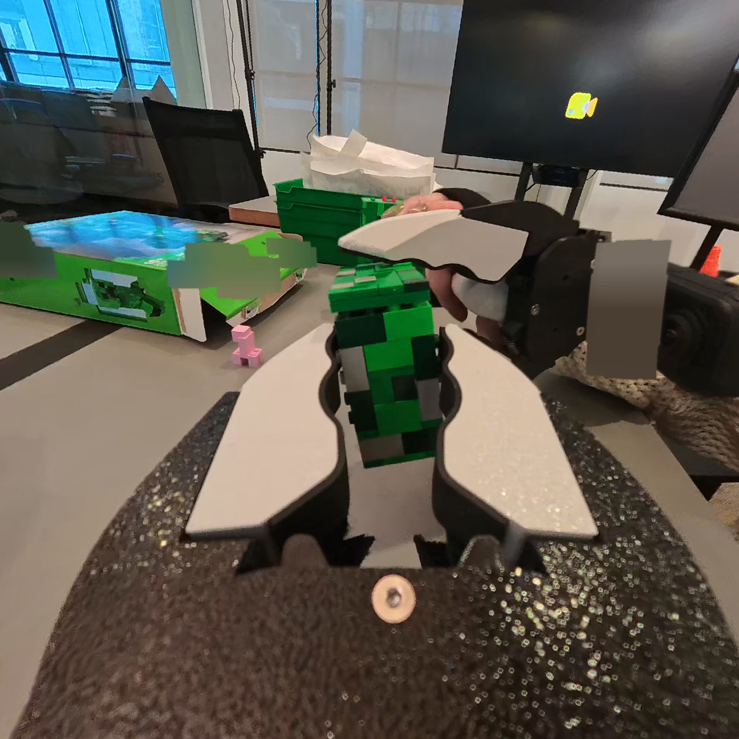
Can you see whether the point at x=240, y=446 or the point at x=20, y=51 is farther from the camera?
the point at x=20, y=51
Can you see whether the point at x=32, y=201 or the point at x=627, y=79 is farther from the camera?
the point at x=32, y=201
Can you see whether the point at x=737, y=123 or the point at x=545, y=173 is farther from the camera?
the point at x=545, y=173
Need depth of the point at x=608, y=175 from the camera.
3.22 metres
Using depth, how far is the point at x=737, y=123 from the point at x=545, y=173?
1.97 metres
